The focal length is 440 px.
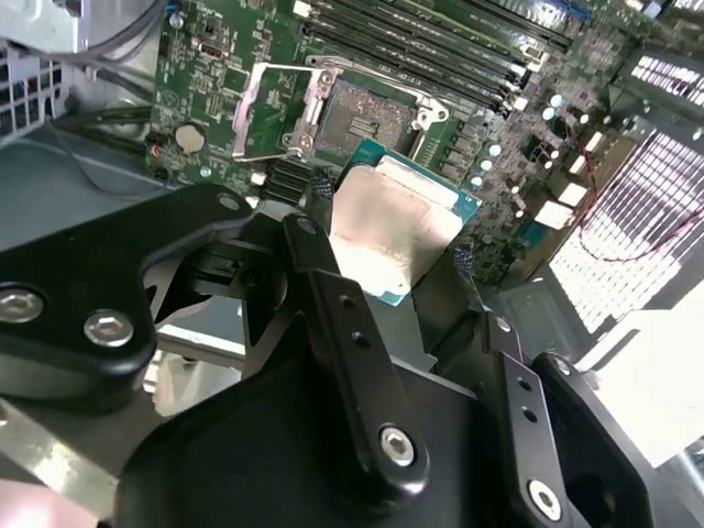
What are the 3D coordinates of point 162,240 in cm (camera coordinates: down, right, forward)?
(-0.4, -3.5, 8.2)

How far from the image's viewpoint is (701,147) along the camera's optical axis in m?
0.23

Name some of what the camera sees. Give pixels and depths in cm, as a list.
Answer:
- cpu cover (276, 106): 30.0 cm

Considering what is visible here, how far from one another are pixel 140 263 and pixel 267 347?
0.03m

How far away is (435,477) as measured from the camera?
0.223 ft

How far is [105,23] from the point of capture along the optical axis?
0.28 m

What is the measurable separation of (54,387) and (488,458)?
68 mm

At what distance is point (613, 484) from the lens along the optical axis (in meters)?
0.09

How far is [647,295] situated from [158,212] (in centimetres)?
25.1

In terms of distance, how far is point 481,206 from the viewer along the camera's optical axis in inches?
13.42

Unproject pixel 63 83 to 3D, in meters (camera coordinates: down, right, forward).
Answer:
(-0.124, -0.199, 0.300)

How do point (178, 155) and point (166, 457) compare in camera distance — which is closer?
point (166, 457)

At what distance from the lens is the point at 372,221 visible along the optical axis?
144 millimetres

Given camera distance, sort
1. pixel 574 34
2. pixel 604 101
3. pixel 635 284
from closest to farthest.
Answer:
pixel 635 284 → pixel 574 34 → pixel 604 101

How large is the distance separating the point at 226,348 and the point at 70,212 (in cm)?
14.1

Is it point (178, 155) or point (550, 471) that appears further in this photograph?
point (178, 155)

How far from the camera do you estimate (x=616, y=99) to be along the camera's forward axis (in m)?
0.29

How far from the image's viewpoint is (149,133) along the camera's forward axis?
1.020ft
